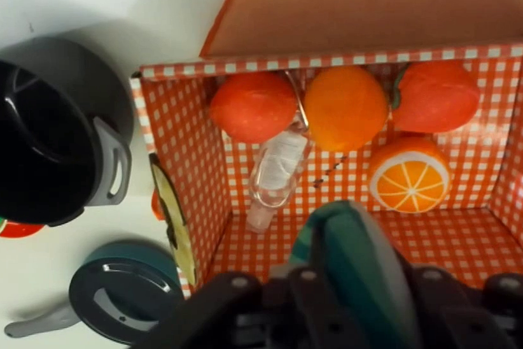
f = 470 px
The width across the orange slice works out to 5.3 centimeters.
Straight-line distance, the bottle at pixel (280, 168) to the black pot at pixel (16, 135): 20.6 centimeters.
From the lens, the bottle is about 35.6 centimeters away.
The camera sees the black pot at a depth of 36.3 centimeters.
